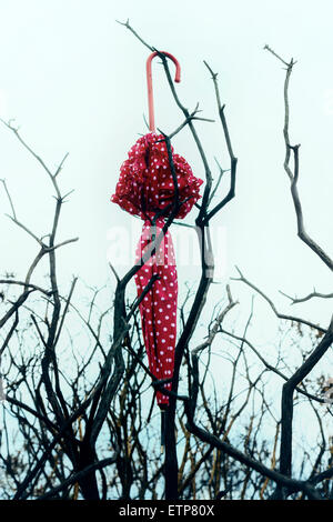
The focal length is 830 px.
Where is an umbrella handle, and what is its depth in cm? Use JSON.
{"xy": [150, 86], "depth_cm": 187.7}
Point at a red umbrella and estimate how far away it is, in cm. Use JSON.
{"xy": [154, 209], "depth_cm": 185.6}
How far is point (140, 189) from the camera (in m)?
1.83
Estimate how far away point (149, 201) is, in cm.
184.4
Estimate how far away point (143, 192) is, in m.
1.83
